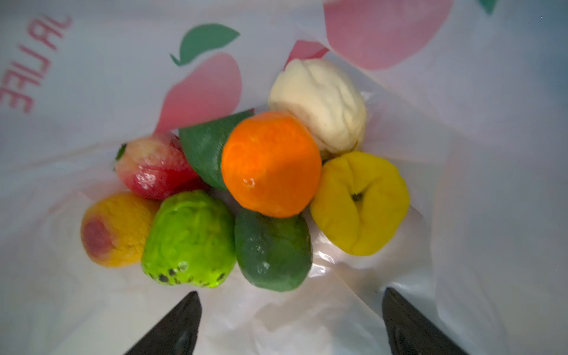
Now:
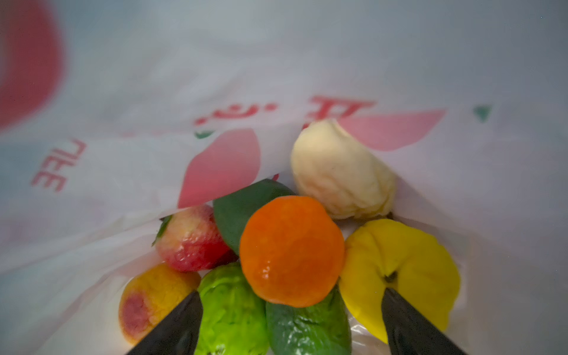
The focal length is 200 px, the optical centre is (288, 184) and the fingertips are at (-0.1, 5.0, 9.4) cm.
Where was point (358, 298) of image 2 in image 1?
[328, 210]
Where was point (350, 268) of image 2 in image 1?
[324, 187]
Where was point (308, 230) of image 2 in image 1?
[293, 142]
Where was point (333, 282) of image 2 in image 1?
[307, 195]
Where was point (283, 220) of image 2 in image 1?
[269, 131]
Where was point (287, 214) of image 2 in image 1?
[273, 127]
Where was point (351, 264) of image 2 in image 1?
[326, 184]
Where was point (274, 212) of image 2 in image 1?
[259, 124]
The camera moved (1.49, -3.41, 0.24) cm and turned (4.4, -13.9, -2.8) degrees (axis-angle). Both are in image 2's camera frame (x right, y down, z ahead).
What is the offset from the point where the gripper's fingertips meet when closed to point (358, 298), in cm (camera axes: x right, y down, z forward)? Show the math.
In image 1: (328, 210)
Lens distortion: small, but non-square pixels can throw off triangulation
Depth ~ 11.1 cm
Right of the camera ~ 3.9 cm
Down from the camera ~ 5.9 cm
From the fingertips = (right, down, depth) - fingertips = (3.9, 5.9, 11.1) - (-0.1, 5.0, 9.4) = (4.0, 0.9, 1.7) cm
Is that point where the fingertips would close? maybe
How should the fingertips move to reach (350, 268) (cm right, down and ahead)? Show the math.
In image 1: (324, 187)
Lens distortion: small
Without the rotation = (324, 187) rotated by (-4.4, 13.9, 2.8) degrees = (377, 206)
Disparity in y = 206 - 268 = -62 px
Pixels from centre = 206 - 184 = 22 px
Depth = (focal length * move down - pixels from centre * move ahead) / disparity = (200 * (-3.41) - 22 * 0.24) / (-62) = (-682 - 5.28) / (-62) = -687.28 / (-62) = 11.1 cm
Right of the camera ~ 3.4 cm
Down from the camera ~ 4.3 cm
From the fingertips = (right, down, depth) - fingertips = (3.4, 4.3, 11.1) - (-0.1, 5.0, 9.4) = (3.5, -0.7, 1.7) cm
Is that point where the fingertips would close? no
